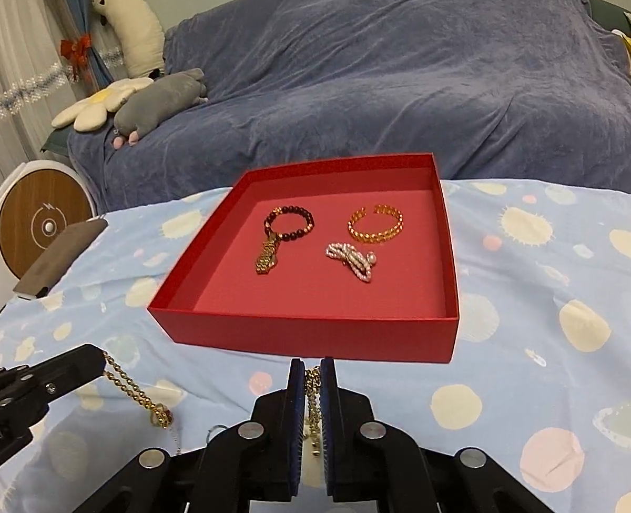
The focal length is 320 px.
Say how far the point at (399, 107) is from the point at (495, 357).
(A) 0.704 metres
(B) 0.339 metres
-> A
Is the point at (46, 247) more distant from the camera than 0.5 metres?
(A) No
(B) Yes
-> B
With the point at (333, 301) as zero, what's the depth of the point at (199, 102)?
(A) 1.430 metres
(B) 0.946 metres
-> B
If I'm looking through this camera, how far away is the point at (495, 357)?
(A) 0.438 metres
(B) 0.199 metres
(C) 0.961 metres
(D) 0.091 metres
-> B
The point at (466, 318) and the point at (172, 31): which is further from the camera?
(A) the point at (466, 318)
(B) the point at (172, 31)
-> B
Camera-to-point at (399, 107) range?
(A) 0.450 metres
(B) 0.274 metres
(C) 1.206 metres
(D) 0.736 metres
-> D
